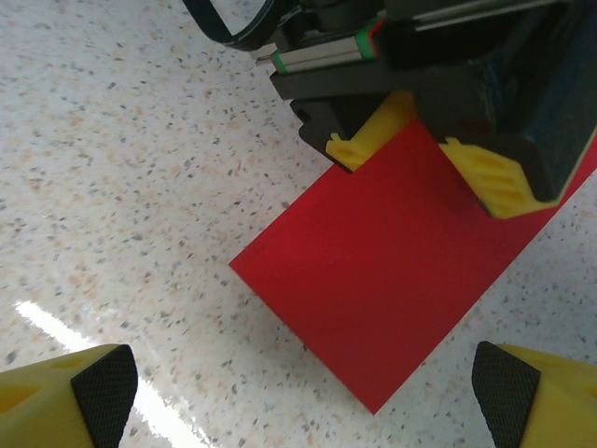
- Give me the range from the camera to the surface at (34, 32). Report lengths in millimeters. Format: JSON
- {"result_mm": 180}
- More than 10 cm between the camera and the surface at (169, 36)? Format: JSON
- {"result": true}
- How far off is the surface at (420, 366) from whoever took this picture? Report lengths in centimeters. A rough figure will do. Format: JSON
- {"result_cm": 17}
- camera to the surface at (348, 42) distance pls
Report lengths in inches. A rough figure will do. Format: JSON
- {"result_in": 3}
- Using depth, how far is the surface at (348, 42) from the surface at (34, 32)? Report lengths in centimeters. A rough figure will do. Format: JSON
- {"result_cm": 18}
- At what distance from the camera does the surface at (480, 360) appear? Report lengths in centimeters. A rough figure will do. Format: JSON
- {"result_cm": 9}
